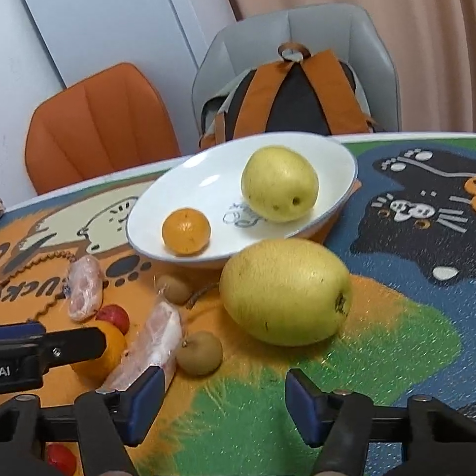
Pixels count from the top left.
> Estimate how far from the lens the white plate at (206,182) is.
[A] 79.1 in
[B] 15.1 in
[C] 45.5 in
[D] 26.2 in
[B] 15.1 in
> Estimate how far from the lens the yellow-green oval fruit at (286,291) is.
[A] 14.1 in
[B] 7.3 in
[B] 7.3 in
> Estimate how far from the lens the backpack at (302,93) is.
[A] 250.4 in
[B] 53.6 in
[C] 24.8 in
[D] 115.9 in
[C] 24.8 in
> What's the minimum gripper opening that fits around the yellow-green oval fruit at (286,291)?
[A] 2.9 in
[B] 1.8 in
[A] 2.9 in
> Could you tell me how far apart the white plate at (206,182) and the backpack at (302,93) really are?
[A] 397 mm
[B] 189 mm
[A] 397 mm
